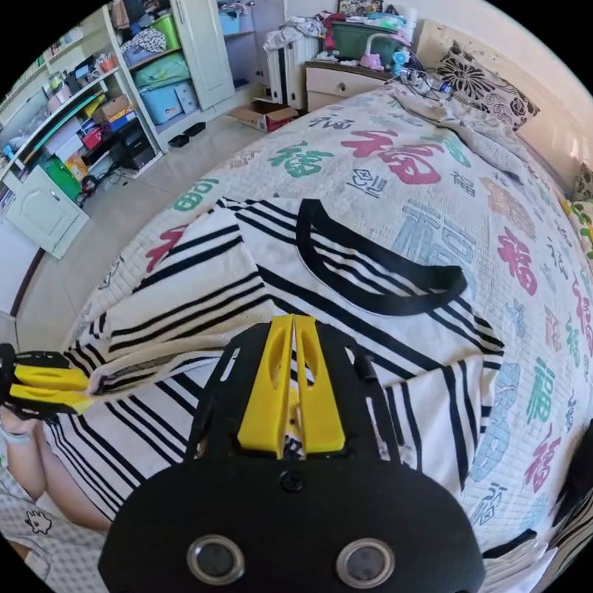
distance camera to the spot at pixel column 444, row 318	8.0 inches.
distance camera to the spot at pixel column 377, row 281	8.6 inches.
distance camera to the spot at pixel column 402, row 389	6.9 inches.
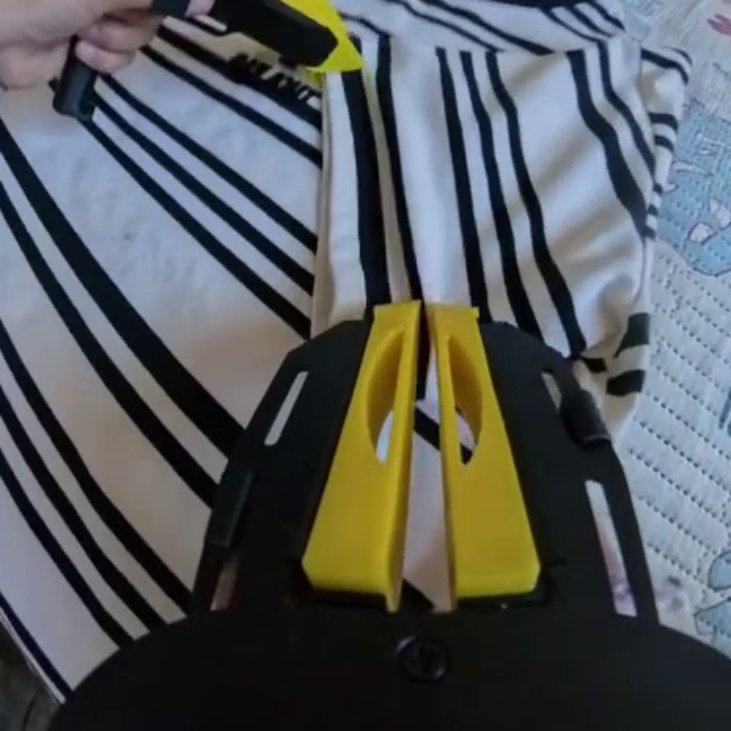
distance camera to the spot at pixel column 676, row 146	8.0 inches.
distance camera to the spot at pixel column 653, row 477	6.0 inches.
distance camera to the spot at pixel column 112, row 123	9.4 inches.
